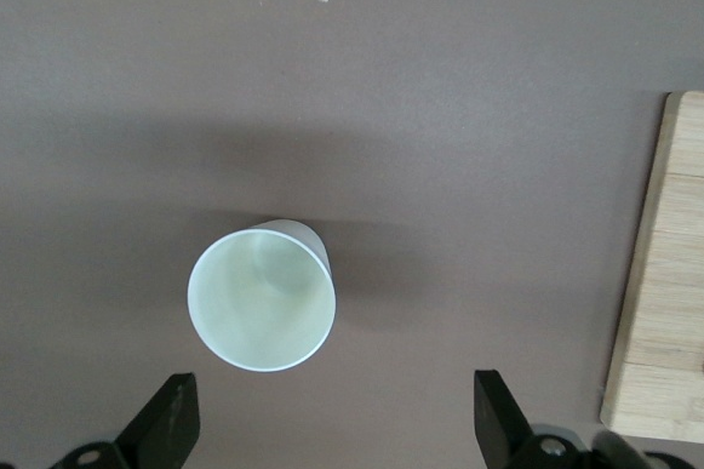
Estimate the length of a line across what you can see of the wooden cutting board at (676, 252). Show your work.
Actual size ≈ 23.8 cm
Endpoints: (676, 95), (676, 439)
Size in pixels = 439 − 95 = 344 px
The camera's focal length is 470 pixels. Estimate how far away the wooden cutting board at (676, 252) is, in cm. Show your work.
Depth = focal length × actual size ÷ size in pixels = 470 × 23.8 ÷ 344 = 32.5 cm
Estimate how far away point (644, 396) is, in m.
0.322
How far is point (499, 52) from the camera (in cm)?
29.9
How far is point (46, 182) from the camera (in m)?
0.310
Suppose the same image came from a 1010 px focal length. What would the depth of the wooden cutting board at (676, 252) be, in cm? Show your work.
Depth = focal length × actual size ÷ size in pixels = 1010 × 23.8 ÷ 344 = 69.9 cm
